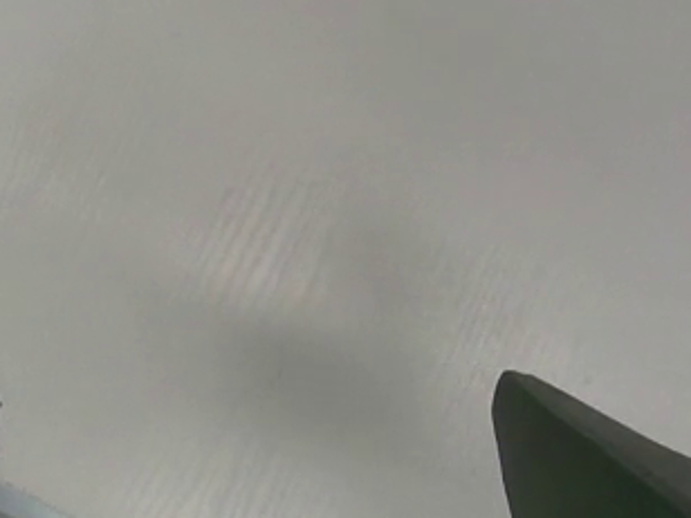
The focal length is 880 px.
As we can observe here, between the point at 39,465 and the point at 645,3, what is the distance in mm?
295

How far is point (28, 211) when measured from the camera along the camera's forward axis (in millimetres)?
343

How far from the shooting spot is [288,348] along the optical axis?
1.117 feet

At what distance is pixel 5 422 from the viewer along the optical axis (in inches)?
13.41

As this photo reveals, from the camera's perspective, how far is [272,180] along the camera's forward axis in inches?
13.47

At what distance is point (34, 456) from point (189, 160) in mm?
135

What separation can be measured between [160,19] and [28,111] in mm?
65

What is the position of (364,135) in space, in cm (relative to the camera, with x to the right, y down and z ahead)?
(0.7, -4.7, 34.3)

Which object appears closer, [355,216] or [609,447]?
[609,447]

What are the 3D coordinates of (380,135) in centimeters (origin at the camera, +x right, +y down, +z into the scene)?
(1.3, -4.7, 34.3)

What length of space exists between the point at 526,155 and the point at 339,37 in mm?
84

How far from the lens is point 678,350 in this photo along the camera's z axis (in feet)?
1.113

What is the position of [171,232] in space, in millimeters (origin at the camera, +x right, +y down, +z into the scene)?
(-69, -11, 342)

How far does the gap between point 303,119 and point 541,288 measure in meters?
0.111

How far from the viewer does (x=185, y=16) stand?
34.4 cm

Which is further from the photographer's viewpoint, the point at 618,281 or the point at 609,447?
the point at 618,281

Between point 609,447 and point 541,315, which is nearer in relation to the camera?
point 609,447

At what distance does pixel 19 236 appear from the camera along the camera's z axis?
1.123 ft

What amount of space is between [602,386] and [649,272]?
4.6 cm

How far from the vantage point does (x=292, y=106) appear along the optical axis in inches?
13.50

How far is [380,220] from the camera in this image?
342 mm
